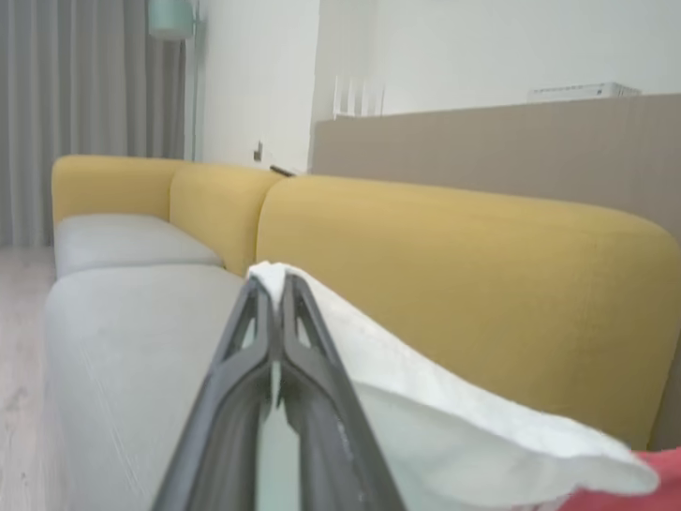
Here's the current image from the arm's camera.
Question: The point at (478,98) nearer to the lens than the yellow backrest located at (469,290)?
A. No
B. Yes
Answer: A. No

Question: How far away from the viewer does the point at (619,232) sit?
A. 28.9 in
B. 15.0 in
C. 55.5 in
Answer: A. 28.9 in

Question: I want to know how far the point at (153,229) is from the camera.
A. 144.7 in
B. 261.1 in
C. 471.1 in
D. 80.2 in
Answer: D. 80.2 in

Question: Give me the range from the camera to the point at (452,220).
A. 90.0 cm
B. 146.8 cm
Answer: A. 90.0 cm

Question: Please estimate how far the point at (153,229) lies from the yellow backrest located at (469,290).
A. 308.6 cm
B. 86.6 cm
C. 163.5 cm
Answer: C. 163.5 cm

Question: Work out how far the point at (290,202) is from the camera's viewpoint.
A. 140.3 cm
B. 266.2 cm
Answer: A. 140.3 cm

